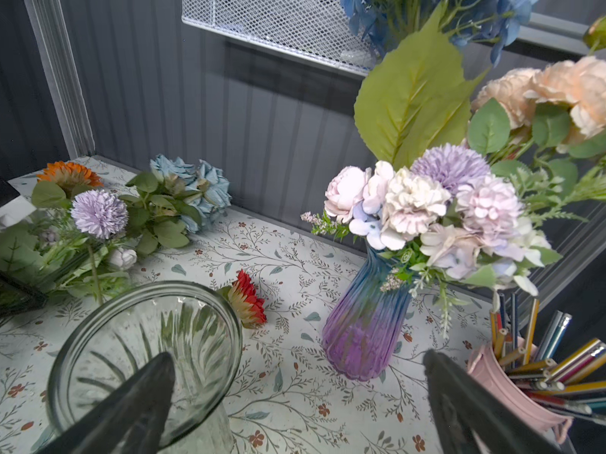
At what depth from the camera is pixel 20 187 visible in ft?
1.80

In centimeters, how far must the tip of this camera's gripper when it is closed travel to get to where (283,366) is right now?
31.8

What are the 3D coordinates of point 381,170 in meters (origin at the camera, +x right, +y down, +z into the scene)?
(0.074, -0.051, 0.239)

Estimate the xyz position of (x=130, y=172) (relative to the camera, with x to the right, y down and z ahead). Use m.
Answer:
(-0.463, -0.137, 0.679)

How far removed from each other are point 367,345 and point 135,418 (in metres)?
0.32

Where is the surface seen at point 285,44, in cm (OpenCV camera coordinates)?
(-2.7, -25.4, 37.1)

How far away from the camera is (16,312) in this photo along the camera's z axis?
0.30 metres

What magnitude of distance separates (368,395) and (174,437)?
321 mm

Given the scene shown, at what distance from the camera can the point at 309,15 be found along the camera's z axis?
1.234 ft

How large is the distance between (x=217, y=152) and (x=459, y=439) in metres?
0.66

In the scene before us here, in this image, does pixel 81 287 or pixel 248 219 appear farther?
pixel 248 219

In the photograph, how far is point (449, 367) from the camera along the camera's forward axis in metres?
0.09

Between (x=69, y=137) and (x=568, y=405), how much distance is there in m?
1.07

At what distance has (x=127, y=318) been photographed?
0.576ft

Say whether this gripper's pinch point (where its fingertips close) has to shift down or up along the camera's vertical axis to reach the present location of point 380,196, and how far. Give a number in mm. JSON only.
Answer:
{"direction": "up", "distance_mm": 74}

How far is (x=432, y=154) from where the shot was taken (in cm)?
21.9

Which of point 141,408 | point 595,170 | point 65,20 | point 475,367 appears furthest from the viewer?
point 65,20

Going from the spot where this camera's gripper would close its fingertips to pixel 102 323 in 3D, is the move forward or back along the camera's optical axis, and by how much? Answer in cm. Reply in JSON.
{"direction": "forward", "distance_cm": 6.8}

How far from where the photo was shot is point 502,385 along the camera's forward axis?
0.31 meters

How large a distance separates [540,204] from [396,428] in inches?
12.17

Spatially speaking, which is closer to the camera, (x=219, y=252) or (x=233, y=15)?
(x=233, y=15)

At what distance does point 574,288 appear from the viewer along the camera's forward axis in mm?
493

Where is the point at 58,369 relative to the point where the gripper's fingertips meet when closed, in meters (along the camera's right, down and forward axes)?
(-0.128, 0.023, 0.040)

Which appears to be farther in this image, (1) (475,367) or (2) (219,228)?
(2) (219,228)

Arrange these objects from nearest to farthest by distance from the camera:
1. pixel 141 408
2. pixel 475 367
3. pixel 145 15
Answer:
pixel 141 408 < pixel 475 367 < pixel 145 15

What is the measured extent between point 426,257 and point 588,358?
27.3cm

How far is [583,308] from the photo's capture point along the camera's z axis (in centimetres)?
46.7
